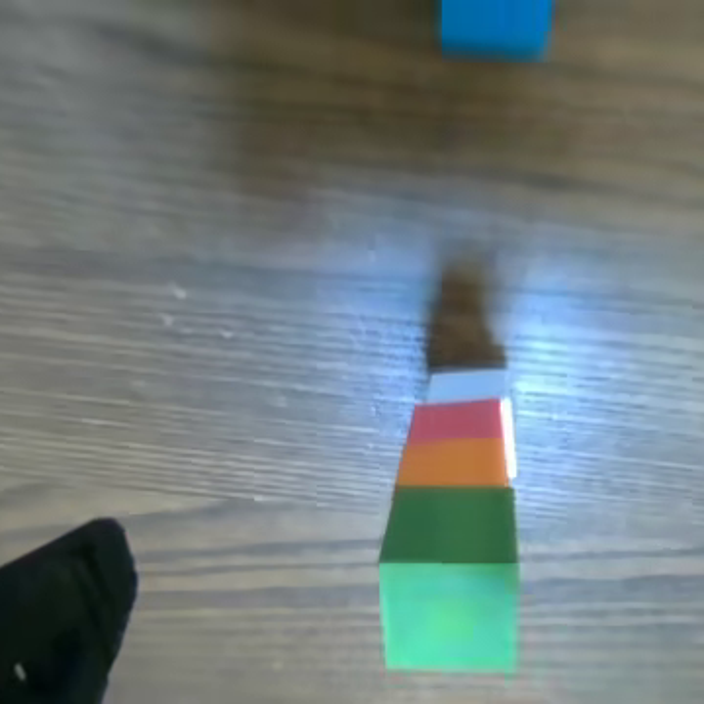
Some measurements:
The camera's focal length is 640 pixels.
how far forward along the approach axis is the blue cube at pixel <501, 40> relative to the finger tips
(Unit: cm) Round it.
11cm
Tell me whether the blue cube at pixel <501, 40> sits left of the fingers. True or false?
False
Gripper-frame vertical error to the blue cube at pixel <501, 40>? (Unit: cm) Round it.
Up: 7cm
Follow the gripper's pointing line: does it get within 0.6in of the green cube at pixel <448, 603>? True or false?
False
